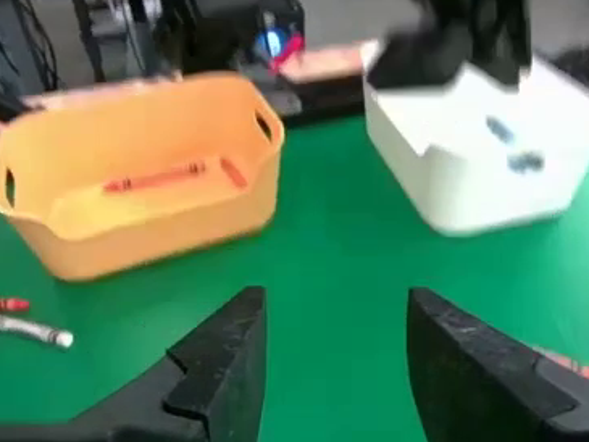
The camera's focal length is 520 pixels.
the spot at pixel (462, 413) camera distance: 8 cm
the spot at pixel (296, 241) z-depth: 41 cm
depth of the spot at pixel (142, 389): 6 cm
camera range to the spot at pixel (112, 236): 36 cm
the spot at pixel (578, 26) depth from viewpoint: 281 cm
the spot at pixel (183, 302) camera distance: 37 cm
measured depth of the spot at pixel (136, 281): 39 cm
